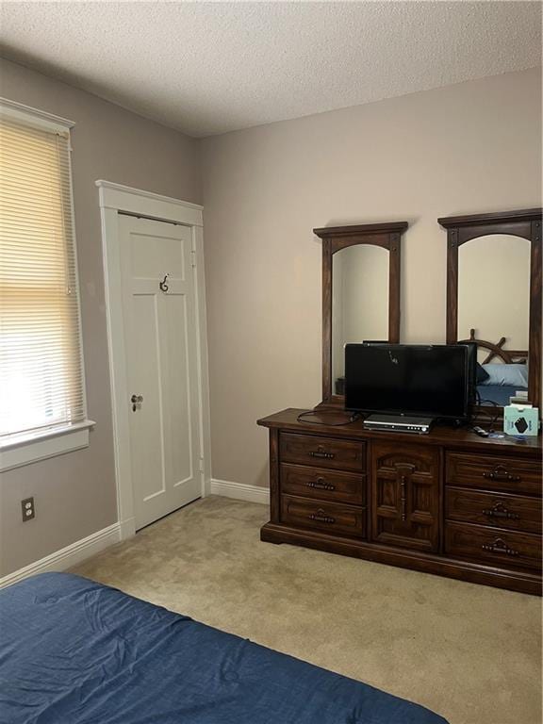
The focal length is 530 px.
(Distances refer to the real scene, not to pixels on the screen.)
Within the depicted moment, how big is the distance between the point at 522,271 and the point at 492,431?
919 millimetres

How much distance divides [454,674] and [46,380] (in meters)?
2.40

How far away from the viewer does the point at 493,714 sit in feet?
6.31

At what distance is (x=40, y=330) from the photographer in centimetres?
283

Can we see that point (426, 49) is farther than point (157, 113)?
No

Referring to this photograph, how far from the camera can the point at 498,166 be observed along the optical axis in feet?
9.94

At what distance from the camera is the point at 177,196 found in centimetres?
382

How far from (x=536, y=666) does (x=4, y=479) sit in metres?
2.58

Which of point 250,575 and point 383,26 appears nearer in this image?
point 383,26

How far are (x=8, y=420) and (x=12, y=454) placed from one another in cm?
17

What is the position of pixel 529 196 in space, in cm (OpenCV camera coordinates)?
(145, -93, 296)

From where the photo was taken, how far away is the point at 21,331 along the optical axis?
8.95 feet

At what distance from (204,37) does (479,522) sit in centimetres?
278

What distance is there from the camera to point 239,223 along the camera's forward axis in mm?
3904

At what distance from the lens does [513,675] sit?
6.95 ft

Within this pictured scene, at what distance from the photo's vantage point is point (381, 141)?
132 inches

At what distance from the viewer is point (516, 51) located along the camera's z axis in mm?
2682

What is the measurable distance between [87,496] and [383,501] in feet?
5.76

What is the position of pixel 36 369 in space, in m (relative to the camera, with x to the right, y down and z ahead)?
(-1.25, 0.04, 2.81)

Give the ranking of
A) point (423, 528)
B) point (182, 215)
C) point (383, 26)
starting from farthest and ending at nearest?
point (182, 215), point (423, 528), point (383, 26)

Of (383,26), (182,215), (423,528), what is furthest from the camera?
(182,215)

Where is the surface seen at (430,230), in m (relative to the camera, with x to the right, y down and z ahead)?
(0.98, -0.81, 3.24)

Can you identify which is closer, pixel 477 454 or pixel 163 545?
pixel 477 454
